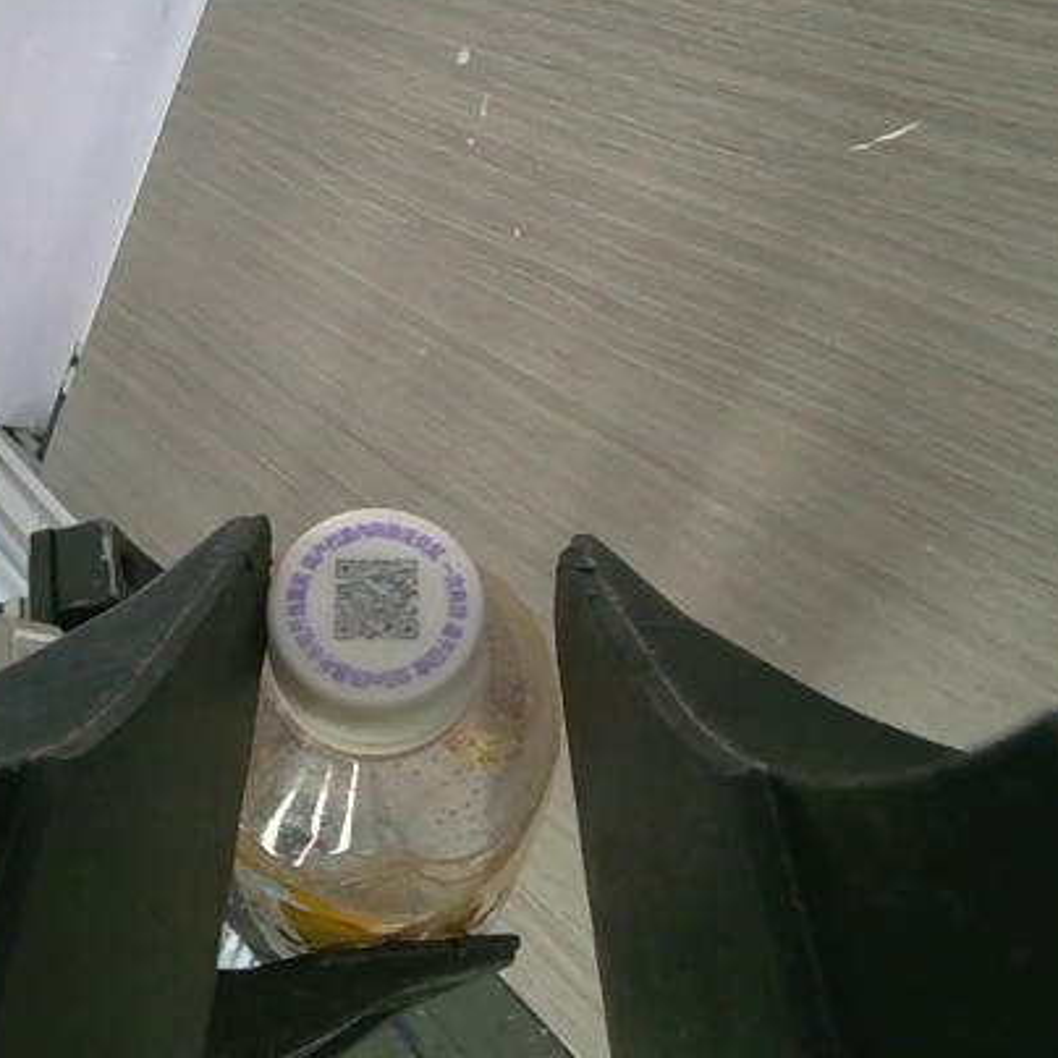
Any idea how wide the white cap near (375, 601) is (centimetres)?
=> 2.8 cm
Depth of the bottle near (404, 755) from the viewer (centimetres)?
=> 14.2 cm
